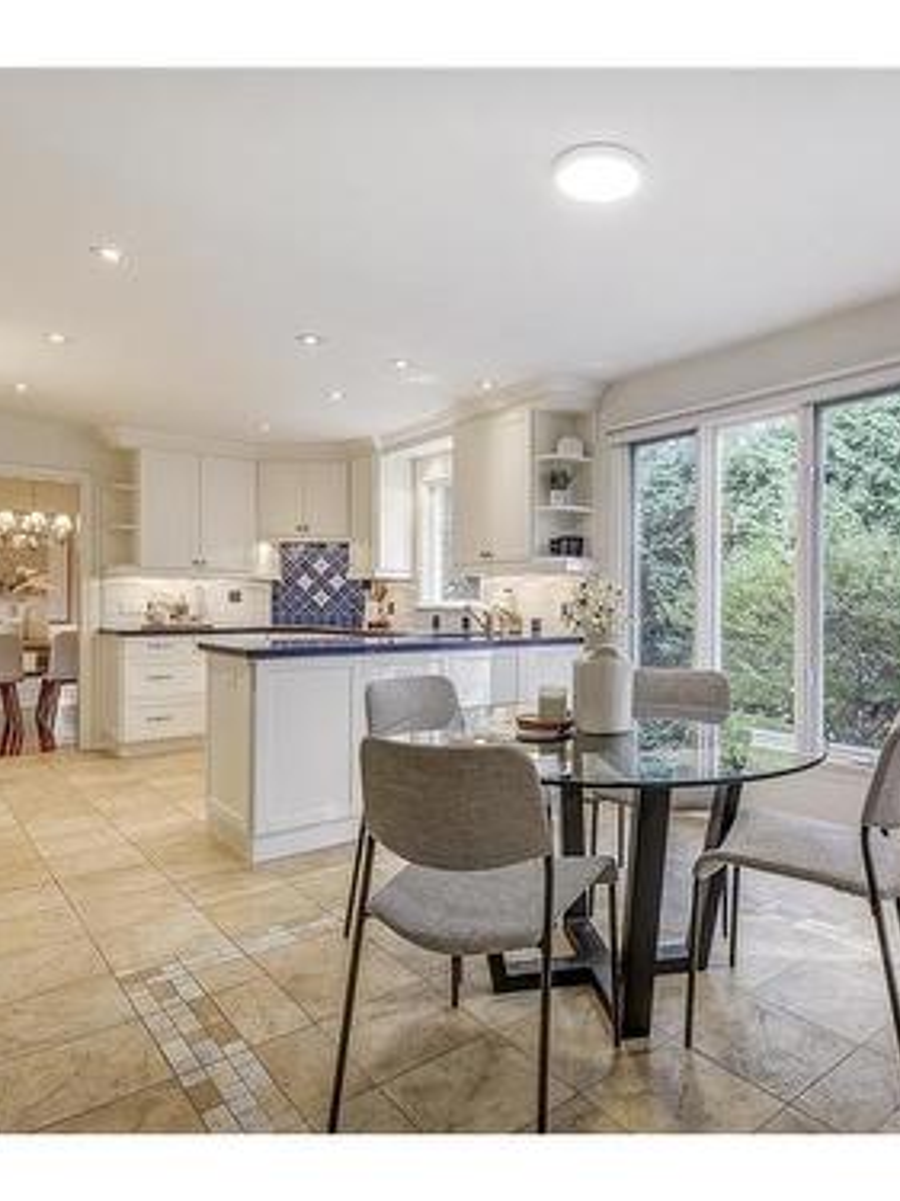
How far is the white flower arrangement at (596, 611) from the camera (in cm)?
238.7
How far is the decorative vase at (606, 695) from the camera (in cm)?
228.5
